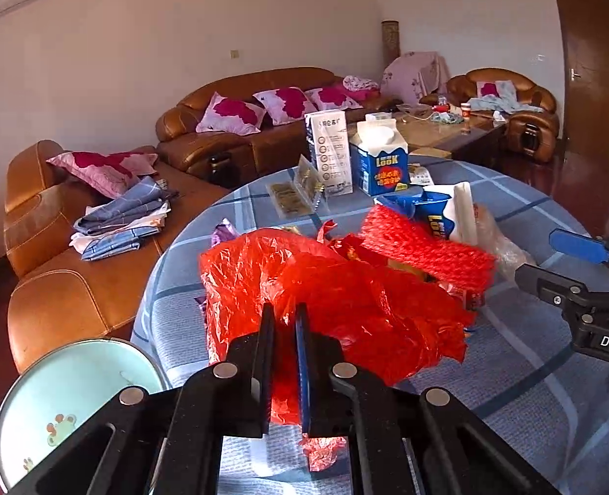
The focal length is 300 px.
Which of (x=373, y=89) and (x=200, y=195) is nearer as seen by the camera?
(x=200, y=195)

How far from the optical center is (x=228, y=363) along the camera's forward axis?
7.9 cm

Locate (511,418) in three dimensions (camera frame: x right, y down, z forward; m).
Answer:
(0.138, 0.112, 0.139)

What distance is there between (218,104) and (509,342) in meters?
2.45

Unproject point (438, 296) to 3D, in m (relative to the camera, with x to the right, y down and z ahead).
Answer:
(0.074, 0.027, 0.154)

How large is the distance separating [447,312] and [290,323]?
92 mm

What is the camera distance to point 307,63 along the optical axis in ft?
9.86

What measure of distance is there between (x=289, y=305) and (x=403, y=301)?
0.195ft

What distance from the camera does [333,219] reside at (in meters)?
0.41

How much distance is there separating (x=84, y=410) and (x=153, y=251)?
0.65 meters

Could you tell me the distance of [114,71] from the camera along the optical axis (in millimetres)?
1840

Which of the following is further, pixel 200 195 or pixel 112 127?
pixel 112 127

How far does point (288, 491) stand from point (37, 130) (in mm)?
2801

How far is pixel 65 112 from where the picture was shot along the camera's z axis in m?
1.70

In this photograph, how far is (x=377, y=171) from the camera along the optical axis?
44.0 centimetres

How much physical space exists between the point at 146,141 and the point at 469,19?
13.121 ft

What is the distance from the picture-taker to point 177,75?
2.23 metres

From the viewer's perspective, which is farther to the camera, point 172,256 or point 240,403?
point 172,256

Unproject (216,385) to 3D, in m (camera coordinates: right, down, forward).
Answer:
(-0.022, 0.036, 0.069)

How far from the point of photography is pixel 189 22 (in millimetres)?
2063

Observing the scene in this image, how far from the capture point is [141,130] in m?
2.22

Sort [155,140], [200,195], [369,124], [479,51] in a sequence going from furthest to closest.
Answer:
1. [479,51]
2. [155,140]
3. [200,195]
4. [369,124]

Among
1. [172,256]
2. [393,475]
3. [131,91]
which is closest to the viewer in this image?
[393,475]
